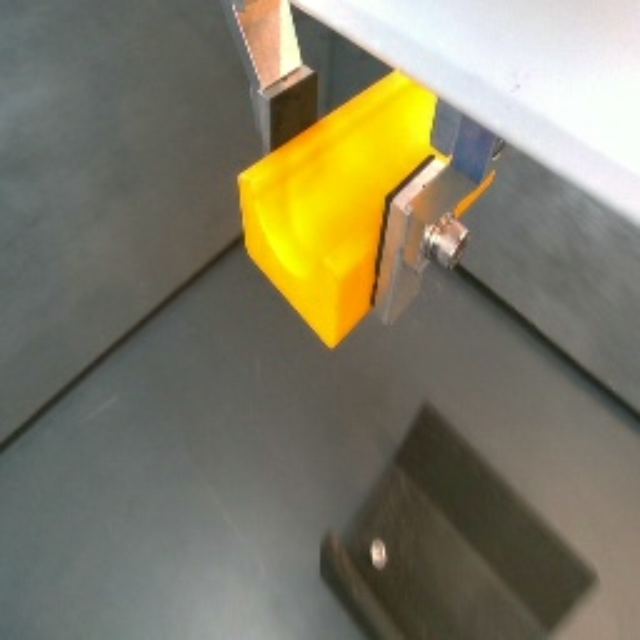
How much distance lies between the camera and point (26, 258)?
0.929 feet

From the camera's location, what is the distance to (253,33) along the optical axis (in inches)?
4.93

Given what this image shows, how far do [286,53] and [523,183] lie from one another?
265mm

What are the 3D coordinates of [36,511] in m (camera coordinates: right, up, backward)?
(-0.192, -0.098, -0.269)

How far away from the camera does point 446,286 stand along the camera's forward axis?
35.3 cm

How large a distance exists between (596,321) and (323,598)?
0.26 m

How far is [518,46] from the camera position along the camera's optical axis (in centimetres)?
6.4

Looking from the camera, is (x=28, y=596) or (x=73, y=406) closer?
(x=28, y=596)

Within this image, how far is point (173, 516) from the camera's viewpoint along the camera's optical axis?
0.27 metres

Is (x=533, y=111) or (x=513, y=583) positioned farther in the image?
(x=513, y=583)

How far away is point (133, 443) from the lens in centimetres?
29.0

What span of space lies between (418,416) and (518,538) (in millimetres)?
80

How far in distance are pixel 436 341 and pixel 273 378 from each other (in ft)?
0.45

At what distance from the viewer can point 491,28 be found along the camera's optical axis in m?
0.07

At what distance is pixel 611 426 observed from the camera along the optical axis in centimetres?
29.5

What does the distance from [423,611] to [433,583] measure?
0.046 ft

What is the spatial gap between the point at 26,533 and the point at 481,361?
0.35 meters

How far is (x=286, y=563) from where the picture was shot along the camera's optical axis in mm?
255

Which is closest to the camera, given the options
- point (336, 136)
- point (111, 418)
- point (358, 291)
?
point (358, 291)

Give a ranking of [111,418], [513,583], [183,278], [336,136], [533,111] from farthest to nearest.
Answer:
[183,278], [111,418], [513,583], [336,136], [533,111]

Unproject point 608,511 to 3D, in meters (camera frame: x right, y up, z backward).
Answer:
(0.205, -0.098, -0.268)

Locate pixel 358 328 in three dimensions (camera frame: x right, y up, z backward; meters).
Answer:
(0.039, -0.004, -0.333)

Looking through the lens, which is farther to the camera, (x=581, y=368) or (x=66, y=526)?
(x=581, y=368)
